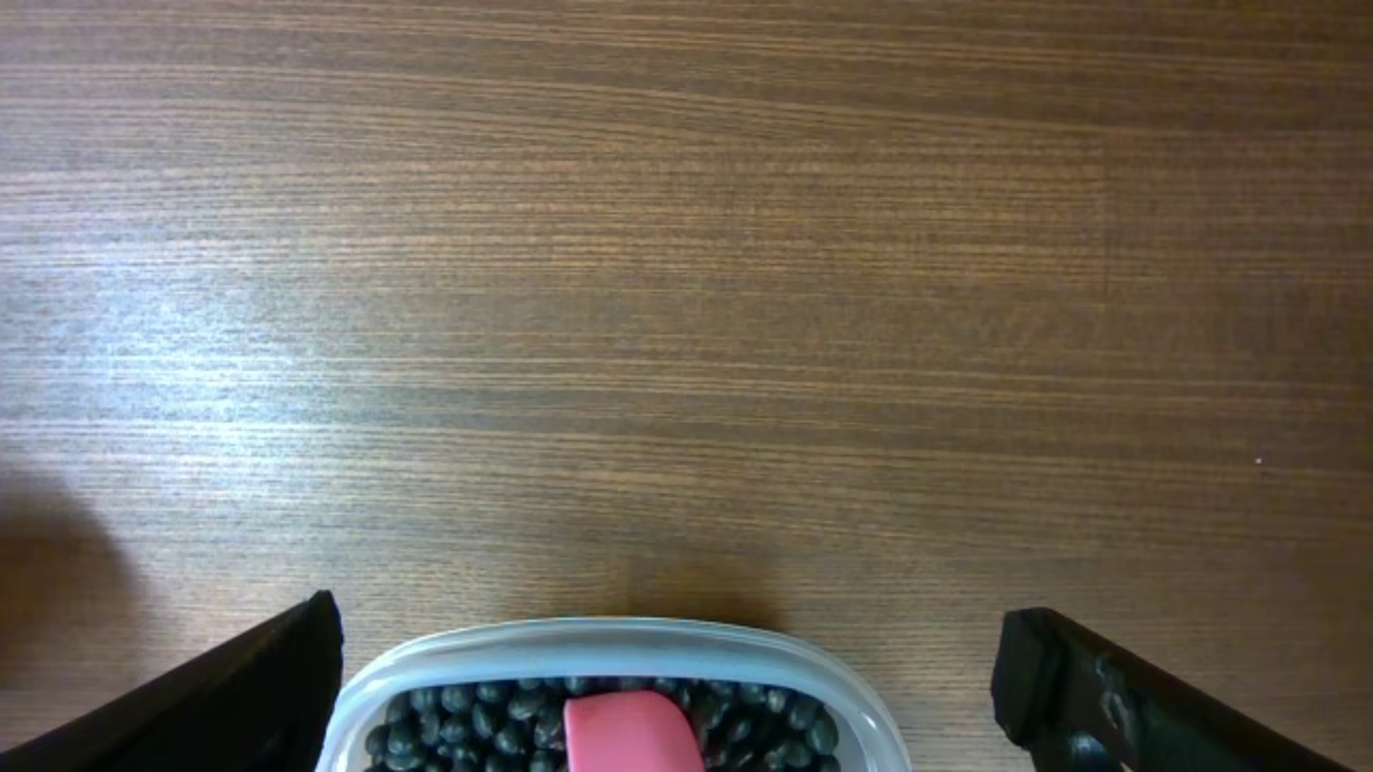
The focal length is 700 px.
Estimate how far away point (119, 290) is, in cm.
25.5
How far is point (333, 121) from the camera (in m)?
0.253
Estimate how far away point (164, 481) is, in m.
0.254
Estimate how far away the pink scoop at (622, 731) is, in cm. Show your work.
Physical size: about 3.3 cm
Edge pixels: (567, 731), (689, 731)
Size in the image = 689 - 567 = 122 px
Distance = focal length * physical size / size in the image = 700 * 3.3 / 122 = 18.9 cm
